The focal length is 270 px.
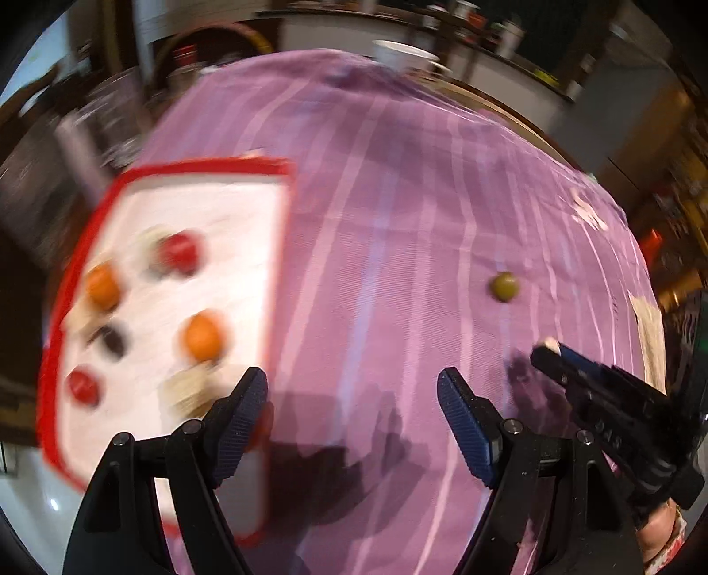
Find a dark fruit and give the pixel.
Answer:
(110,340)

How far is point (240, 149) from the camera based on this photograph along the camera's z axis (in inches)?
10.12

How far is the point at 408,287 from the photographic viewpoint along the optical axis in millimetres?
218

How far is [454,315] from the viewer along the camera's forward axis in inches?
8.44

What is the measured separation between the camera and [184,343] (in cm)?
14.3

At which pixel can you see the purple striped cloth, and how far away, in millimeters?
(397, 198), 256 millimeters

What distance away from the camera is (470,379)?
0.630 ft

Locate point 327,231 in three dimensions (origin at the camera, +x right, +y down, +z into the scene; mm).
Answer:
(-22, -58, 229)

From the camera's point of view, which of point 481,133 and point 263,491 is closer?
point 263,491

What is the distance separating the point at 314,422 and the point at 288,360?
0.148 feet

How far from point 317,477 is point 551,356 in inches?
6.85

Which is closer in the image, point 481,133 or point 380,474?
point 380,474

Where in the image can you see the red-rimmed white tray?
(283, 177)

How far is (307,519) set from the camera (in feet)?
0.434

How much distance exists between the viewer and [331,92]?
32.9 centimetres

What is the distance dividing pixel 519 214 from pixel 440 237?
5.70 inches

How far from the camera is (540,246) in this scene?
27.4 cm

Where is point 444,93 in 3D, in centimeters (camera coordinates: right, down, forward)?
(22.1, -48.9, 48.9)

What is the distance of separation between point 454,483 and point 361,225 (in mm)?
226

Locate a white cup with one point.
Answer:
(397, 53)

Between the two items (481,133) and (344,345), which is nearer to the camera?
(344,345)
